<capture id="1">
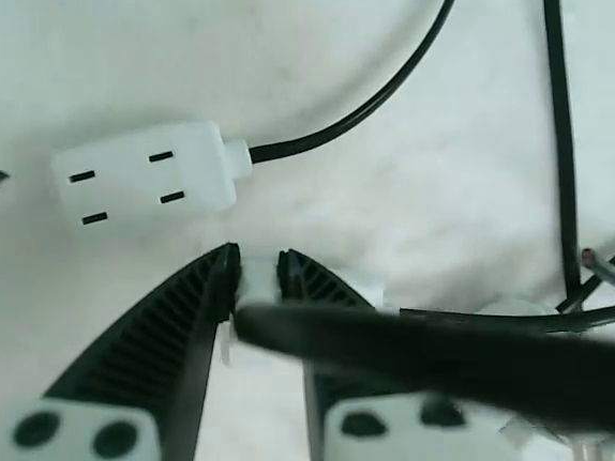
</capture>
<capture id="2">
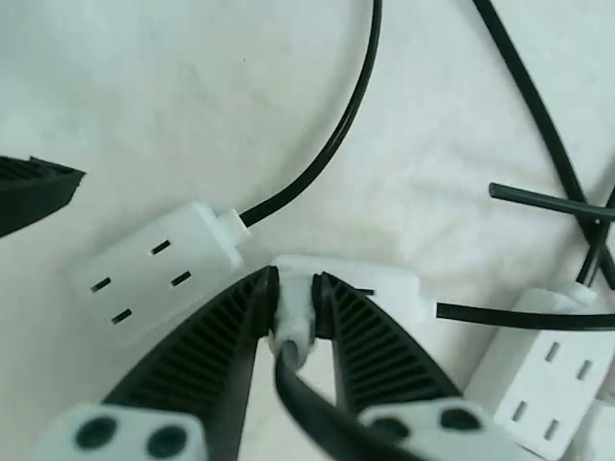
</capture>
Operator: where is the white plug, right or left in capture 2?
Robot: left
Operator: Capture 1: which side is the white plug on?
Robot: left
